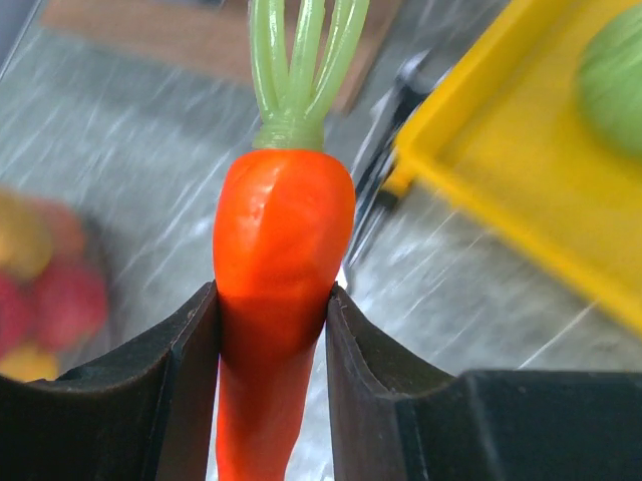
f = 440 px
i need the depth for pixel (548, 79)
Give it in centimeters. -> 32.7
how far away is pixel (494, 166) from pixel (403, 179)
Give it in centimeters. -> 6.5
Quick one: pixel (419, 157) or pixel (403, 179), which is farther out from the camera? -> pixel (403, 179)
